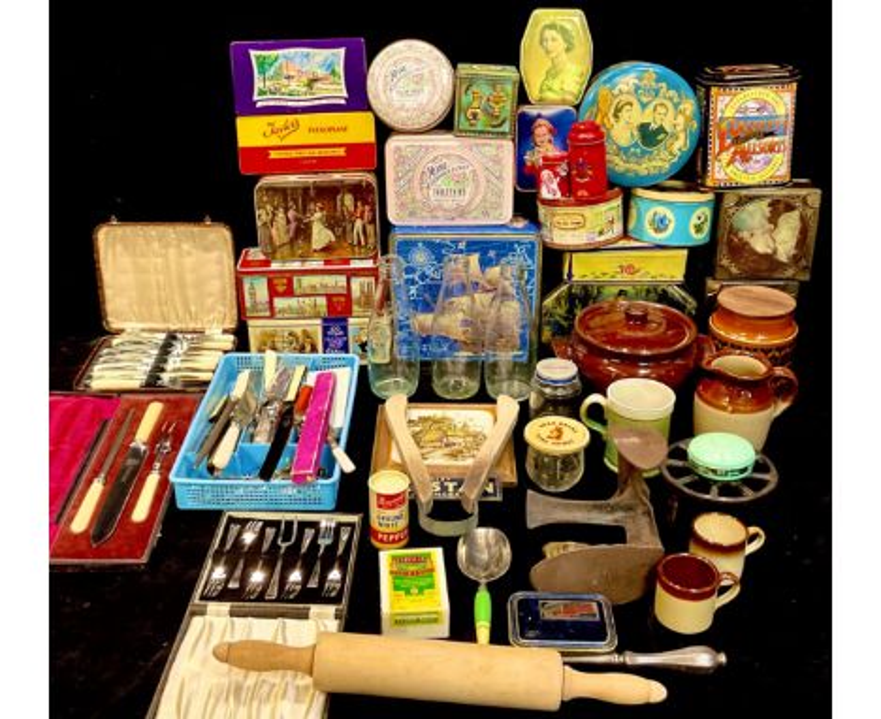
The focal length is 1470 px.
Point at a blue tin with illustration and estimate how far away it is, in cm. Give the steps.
Pixel: (482, 264)
Edge pixels: (405, 277), (541, 247)
Span in pixels = √((541 − 405)² + (277 − 247)²) = 139 px
Physical span ≈ 19.9 cm
Depth = focal length × physical span / span in pixels = 1470 × 19.9 / 139 = 210.5 cm
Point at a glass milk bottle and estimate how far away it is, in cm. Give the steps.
Pixel: (456, 332)
Edge pixels: (454, 398), (458, 255)
Span in pixels = √((458 − 454)² + (398 − 255)²) = 143 px
Physical span ≈ 20.8 cm
Depth = focal length × physical span / span in pixels = 1470 × 20.8 / 143 = 213.8 cm
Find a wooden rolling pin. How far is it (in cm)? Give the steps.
Pixel: (439, 671)
Edge pixels: (213, 652), (665, 693)
Span in pixels = √((665 − 213)² + (693 − 652)²) = 454 px
Physical span ≈ 48.3 cm
Depth = focal length × physical span / span in pixels = 1470 × 48.3 / 454 = 156.4 cm
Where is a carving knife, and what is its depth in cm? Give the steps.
Pixel: (127, 477)
Edge pixels: (96, 544), (157, 403)
Span in pixels = √((157 − 96)² + (544 − 403)²) = 154 px
Physical span ≈ 19.3 cm
Depth = focal length × physical span / span in pixels = 1470 × 19.3 / 154 = 184.2 cm
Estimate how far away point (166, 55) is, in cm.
206.8
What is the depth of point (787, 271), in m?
2.140
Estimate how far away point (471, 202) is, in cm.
209.3
